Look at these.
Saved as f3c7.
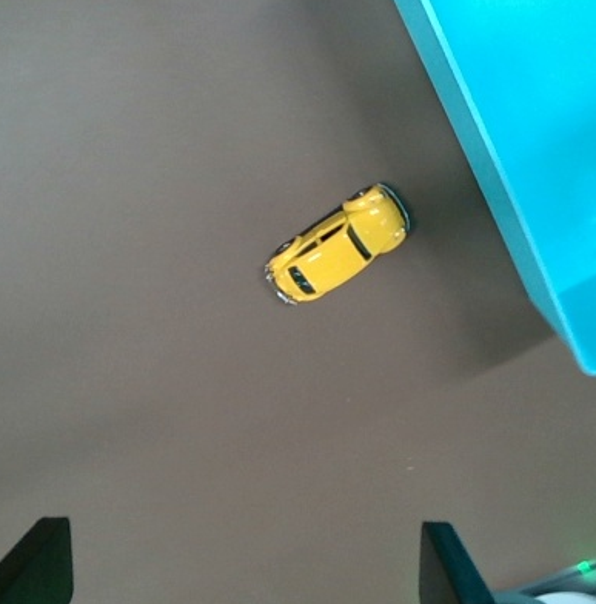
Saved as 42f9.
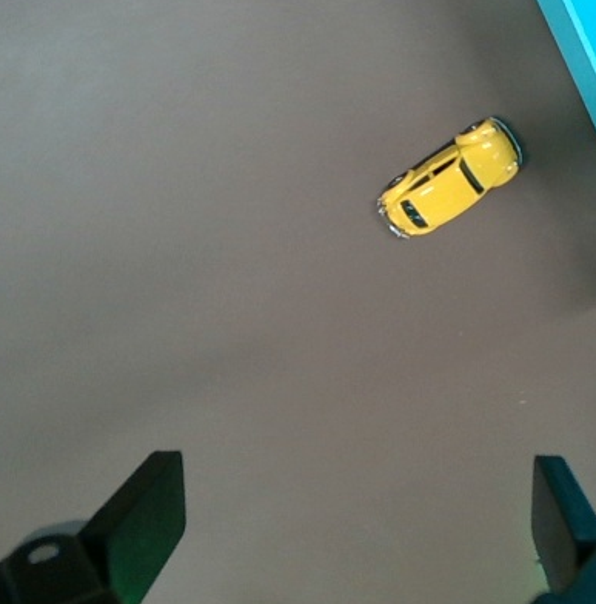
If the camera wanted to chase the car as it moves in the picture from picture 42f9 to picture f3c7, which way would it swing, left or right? left
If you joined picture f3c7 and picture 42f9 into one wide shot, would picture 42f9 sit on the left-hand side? yes
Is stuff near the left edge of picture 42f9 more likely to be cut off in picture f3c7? yes
